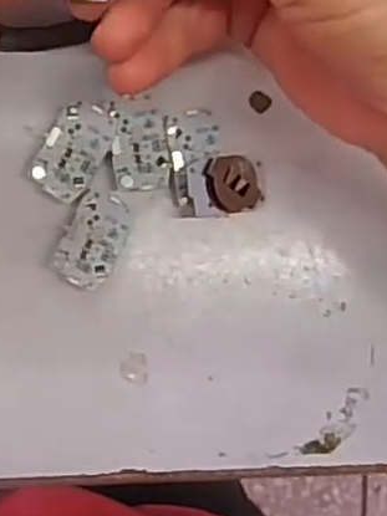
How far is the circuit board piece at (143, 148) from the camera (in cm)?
24.0
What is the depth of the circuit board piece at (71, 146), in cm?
23.9
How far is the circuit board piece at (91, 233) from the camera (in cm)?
24.4
